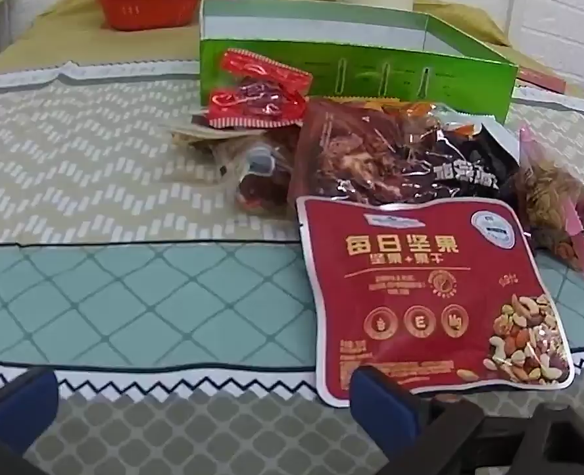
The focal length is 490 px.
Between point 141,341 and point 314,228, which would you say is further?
point 314,228

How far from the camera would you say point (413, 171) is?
286 mm

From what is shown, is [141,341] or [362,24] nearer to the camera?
[141,341]

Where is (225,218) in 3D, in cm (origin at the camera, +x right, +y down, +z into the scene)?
(-3.7, -1.1, 27.6)

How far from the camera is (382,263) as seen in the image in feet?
0.732

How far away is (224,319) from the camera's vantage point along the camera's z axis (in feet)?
0.707

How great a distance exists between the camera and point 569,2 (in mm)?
842

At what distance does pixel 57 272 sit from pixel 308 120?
0.560 feet

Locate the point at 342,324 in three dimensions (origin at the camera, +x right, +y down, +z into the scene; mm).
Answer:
(22, 36, 204)

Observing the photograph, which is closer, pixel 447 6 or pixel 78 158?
pixel 78 158

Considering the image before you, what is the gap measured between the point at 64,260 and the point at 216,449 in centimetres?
13.4

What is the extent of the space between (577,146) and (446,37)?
19.2cm

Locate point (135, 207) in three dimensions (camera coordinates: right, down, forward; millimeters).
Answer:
(-92, -18, 280)

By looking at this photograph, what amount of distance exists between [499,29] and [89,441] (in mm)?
987

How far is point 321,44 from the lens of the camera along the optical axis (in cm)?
35.6

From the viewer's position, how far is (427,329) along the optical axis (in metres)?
0.206

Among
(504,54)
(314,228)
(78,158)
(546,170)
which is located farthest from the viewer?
(504,54)

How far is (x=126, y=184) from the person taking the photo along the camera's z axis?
0.981ft

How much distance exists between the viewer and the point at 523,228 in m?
0.275

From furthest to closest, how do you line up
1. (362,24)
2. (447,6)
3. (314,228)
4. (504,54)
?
(447,6) → (504,54) → (362,24) → (314,228)

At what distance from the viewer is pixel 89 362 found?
0.611 ft

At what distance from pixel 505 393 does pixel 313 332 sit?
0.303 ft
